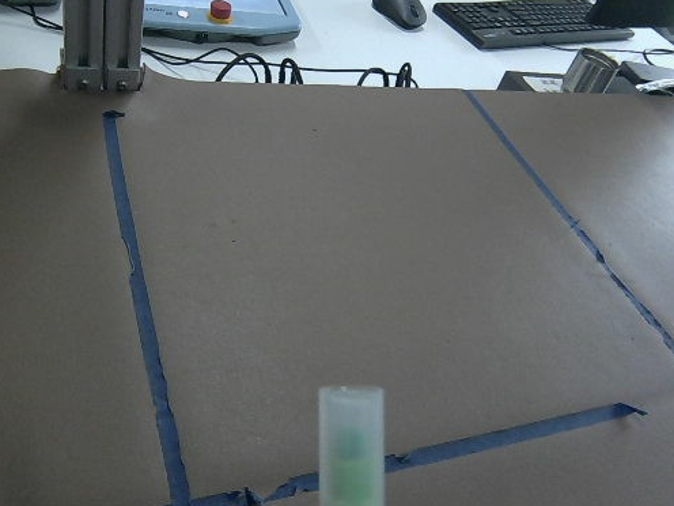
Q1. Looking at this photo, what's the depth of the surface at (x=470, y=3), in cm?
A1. 114.7

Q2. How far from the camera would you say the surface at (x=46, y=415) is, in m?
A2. 0.338

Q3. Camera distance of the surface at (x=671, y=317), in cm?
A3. 54.2

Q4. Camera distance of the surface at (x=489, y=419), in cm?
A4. 41.8

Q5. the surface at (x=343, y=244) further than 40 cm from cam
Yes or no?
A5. Yes

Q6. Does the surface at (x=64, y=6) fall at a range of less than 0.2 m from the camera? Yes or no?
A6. No

